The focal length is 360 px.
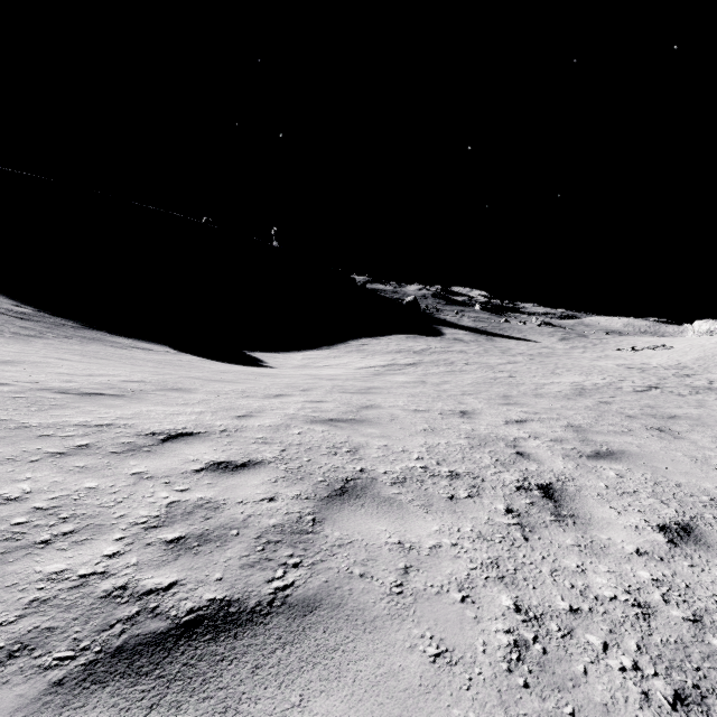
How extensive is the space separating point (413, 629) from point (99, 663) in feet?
4.43

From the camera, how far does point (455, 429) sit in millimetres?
6156

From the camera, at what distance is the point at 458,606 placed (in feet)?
6.44

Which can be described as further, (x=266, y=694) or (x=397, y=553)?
(x=397, y=553)

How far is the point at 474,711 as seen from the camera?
4.63 feet

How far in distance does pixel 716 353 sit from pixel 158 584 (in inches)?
1689

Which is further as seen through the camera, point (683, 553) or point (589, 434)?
point (589, 434)

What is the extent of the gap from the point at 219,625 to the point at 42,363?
1012 centimetres

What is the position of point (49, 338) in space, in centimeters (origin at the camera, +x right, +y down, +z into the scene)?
(-1437, -91, 1669)

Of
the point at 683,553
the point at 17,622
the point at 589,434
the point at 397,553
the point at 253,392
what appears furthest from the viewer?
the point at 253,392

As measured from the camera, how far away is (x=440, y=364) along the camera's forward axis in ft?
80.6

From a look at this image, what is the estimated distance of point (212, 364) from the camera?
1823 centimetres

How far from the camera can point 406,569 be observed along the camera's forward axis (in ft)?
7.30

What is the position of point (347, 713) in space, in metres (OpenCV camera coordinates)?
(-0.04, 1.33, 1.34)

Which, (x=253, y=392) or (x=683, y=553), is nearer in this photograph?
(x=683, y=553)

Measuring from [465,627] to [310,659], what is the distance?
80cm

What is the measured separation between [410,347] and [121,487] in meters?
34.6

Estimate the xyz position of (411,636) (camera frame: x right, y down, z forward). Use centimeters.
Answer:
(26, 134, 172)

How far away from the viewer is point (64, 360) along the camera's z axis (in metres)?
10.1

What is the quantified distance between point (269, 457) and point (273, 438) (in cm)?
67

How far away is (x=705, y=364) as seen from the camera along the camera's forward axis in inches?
1070

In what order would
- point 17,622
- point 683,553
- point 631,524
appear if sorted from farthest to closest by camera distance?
point 631,524, point 683,553, point 17,622

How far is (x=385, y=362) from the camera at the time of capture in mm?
26297
